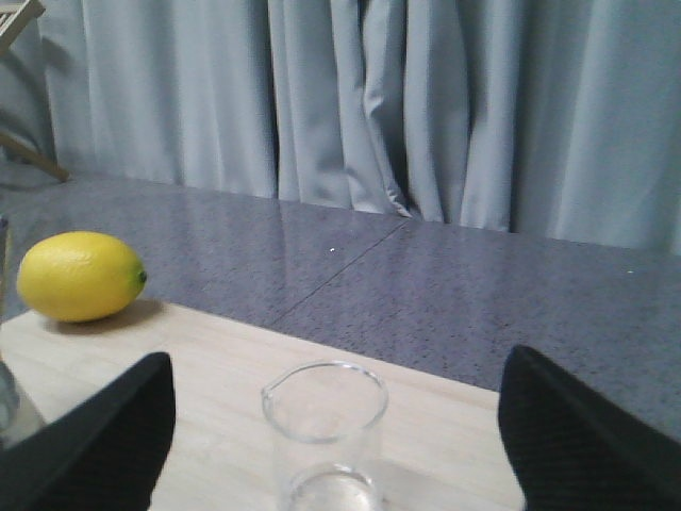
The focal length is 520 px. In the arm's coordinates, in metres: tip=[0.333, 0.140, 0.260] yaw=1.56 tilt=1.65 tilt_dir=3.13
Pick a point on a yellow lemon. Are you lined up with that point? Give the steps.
Yellow lemon: pixel (79, 276)
Spot straight below the gripper: below the picture
Error right in the picture ≈ -0.179 m
Error up in the picture ≈ 0.231 m
Picture right, in the arm's axes = (cos(yaw), sin(yaw)) = (cos(1.56), sin(1.56)) = (0.011, 1.000)
Picture up, in the arm's axes = (-sin(yaw), cos(yaw)) = (-1.000, 0.011)
Move = error right × picture right + error up × picture up = -0.179 × (0.011, 1.000) + 0.231 × (-1.000, 0.011) = (-0.233, -0.176) m
New position = tip + move = (0.333, 0.140) + (-0.233, -0.176) = (0.100, -0.036) m
Distance to move = √((-0.233)² + (-0.176)²) = 0.292 m
Lined up (within 0.02 m)? 0.292 ≥ 0.02, so no
